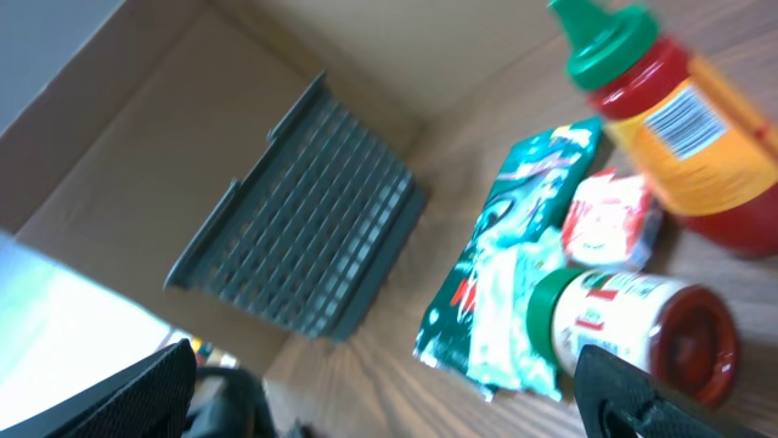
<question>Seen in this image, does the jar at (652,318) lie left or right of the gripper?</question>
<answer>right</answer>
<question>To drag the sauce bottle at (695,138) across to the jar, does it go up or down in the image?</question>
<answer>down</answer>
<question>If the gripper heads right from where it is now, is it moving away from the sauce bottle?</question>
<answer>no</answer>
